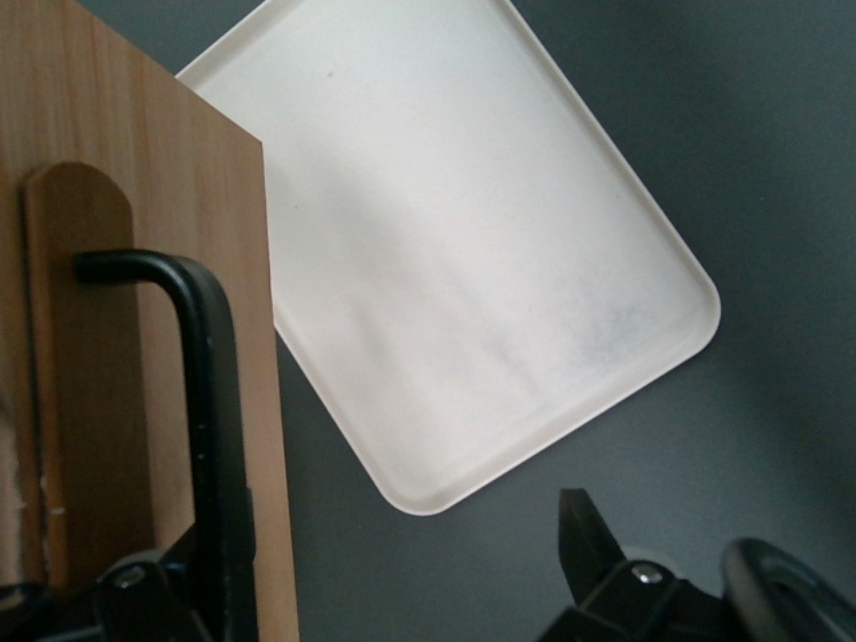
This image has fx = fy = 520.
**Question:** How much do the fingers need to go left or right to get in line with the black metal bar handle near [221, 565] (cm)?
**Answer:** 3.7 left

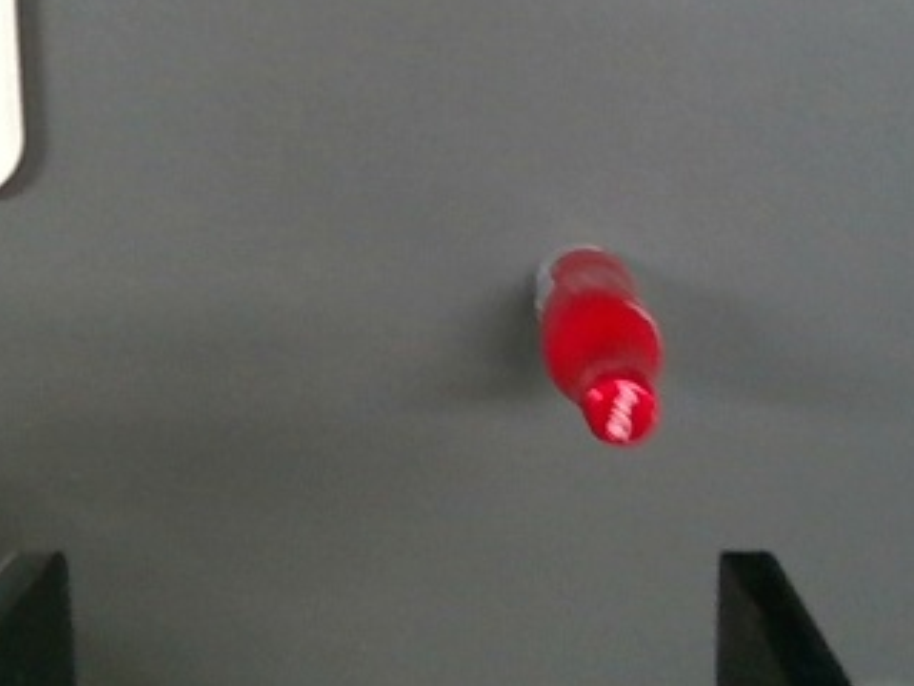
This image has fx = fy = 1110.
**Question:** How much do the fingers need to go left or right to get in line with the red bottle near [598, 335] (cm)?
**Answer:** 6.9 right

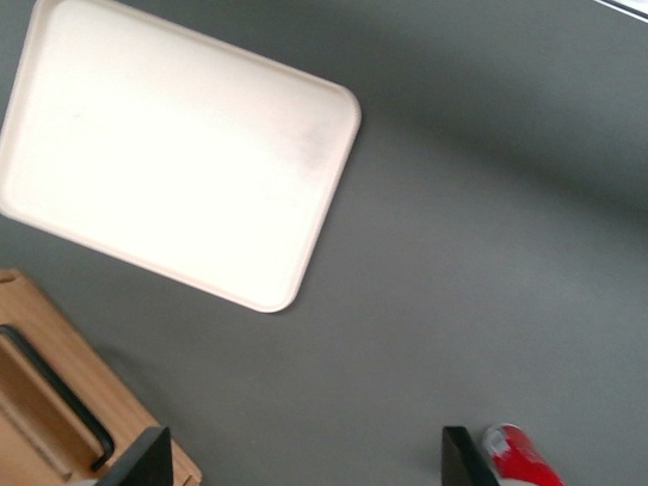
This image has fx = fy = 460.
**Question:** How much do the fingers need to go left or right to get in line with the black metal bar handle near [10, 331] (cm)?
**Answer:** 29.2 left

